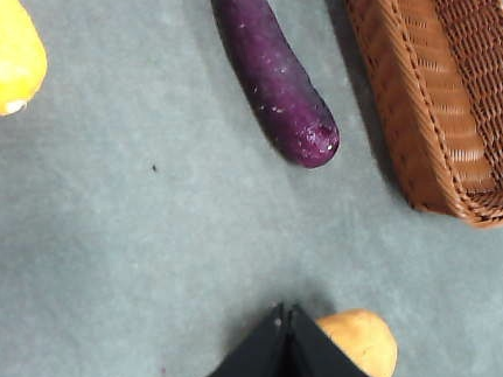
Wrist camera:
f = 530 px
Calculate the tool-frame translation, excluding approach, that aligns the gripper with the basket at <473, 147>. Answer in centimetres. In the gripper's own frame, pointing the fingers straight at the basket at <473, 147> calls for a shift of 17.9 centimetres to the right and 4.6 centimetres down.
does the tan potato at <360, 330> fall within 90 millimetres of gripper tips no
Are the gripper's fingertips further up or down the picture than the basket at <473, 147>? In the picture, the gripper's fingertips appear further down.
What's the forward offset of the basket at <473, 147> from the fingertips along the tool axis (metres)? Roughly 0.386 metres ahead of the tips.
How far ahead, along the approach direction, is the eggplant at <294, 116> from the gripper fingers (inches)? Close to 8.8 inches.
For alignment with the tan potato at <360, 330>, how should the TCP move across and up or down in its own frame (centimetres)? Move the gripper 3.9 centimetres to the right and 8.5 centimetres down.
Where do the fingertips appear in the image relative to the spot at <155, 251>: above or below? In the image, the fingertips are below the spot at <155, 251>.
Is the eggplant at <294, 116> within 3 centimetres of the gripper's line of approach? yes
